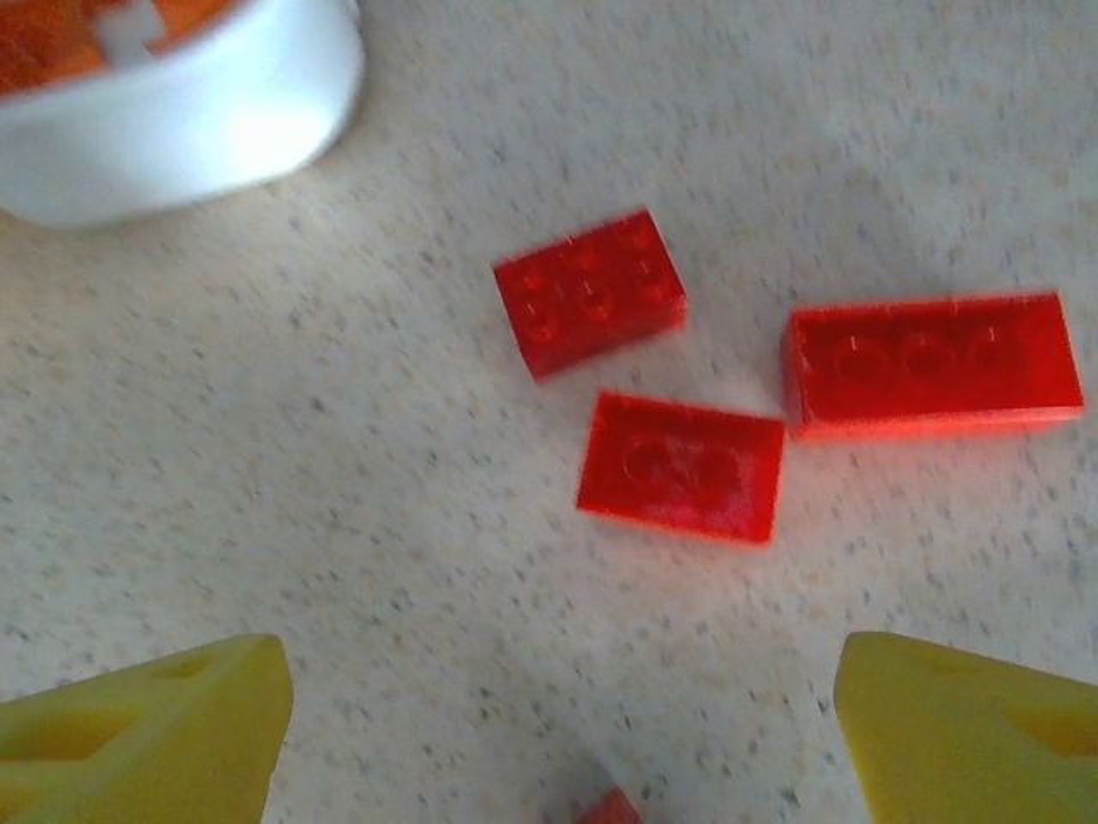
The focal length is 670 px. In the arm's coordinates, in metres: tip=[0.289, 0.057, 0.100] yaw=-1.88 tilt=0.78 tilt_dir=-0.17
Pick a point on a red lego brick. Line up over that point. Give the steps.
Red lego brick: pixel (601, 290)
Spot straight below the gripper: (609, 650)
Offset right in the picture ≈ 0.003 m
Offset up in the picture ≈ 0.092 m
Picture right, in the arm's axes = (cos(yaw), sin(yaw)) = (cos(-1.88), sin(-1.88)) = (-0.304, -0.953)
Picture up, in the arm's axes = (-sin(yaw), cos(yaw)) = (0.953, -0.304)
Move = offset right · picture right + offset up · picture up = 0.003 · (-0.304, -0.953) + 0.092 · (0.953, -0.304) = (0.087, -0.031) m
New position = tip + move = (0.289, 0.057) + (0.087, -0.031) = (0.376, 0.026) m
Distance to move = √(0.087² + (-0.031)²) = 0.092 m
Lined up before the move (within 0.02 m)? 0.092 ≥ 0.02, so no
